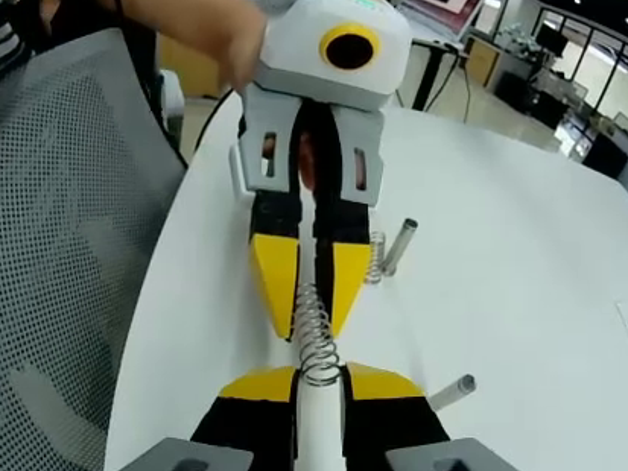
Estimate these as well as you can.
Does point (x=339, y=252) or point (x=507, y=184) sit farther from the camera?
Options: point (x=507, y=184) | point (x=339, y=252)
point (x=507, y=184)
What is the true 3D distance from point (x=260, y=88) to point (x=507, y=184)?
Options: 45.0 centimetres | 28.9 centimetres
45.0 centimetres
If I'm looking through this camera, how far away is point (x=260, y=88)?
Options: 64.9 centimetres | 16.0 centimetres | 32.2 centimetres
16.0 centimetres
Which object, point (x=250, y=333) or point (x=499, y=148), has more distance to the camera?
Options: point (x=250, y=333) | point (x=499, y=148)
point (x=499, y=148)
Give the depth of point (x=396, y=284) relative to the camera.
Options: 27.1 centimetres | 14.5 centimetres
27.1 centimetres
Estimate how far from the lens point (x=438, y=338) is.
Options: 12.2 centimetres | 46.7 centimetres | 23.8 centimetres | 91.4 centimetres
23.8 centimetres
